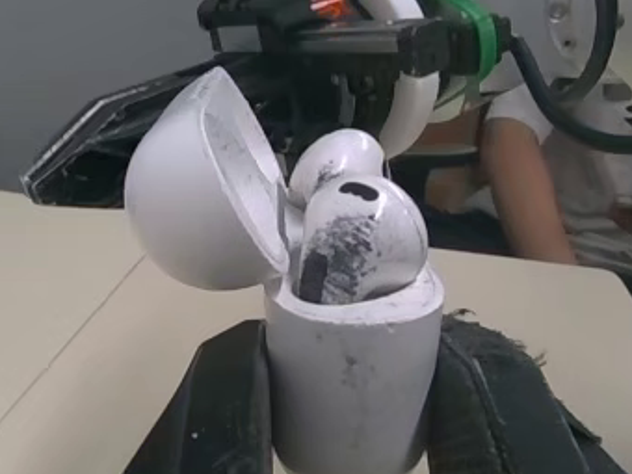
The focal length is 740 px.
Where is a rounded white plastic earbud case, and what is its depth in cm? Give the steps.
Position in the image: (214, 218)
Edge pixels: (181, 94), (417, 459)
Size in pixels = √((417 − 181)² + (459 − 94)²) = 435 px
Physical size ≈ 5.4 cm
Depth = focal length × physical size ÷ size in pixels = 740 × 5.4 ÷ 435 = 9.2 cm
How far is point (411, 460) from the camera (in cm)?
8.5
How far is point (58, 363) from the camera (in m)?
0.414
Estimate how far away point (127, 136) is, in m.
0.169
